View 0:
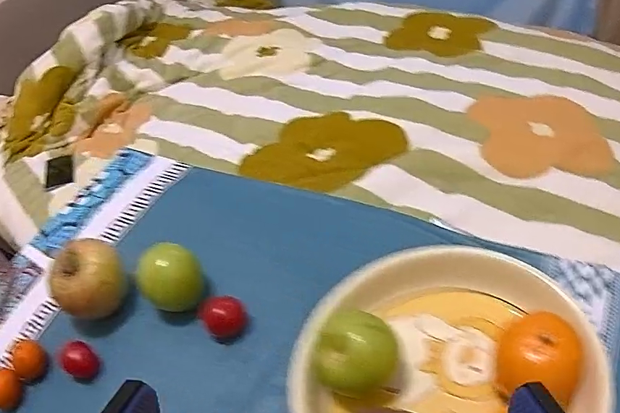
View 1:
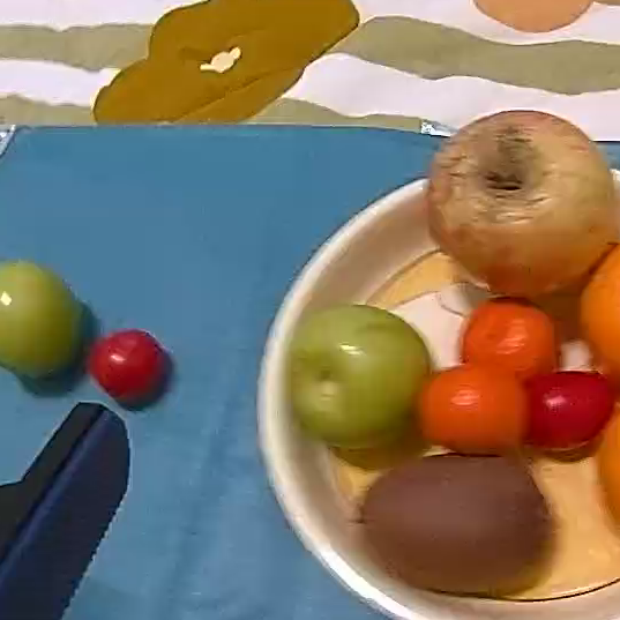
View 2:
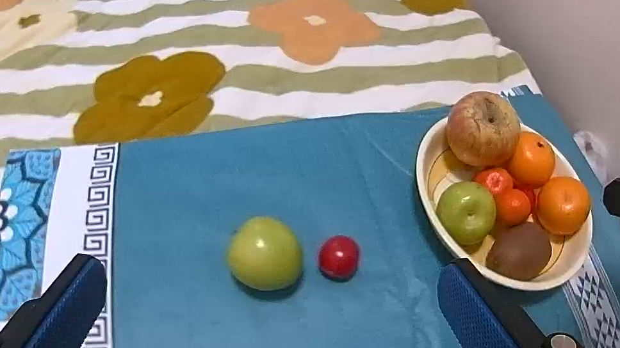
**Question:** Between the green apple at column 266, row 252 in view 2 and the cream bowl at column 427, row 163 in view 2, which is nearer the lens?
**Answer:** the green apple

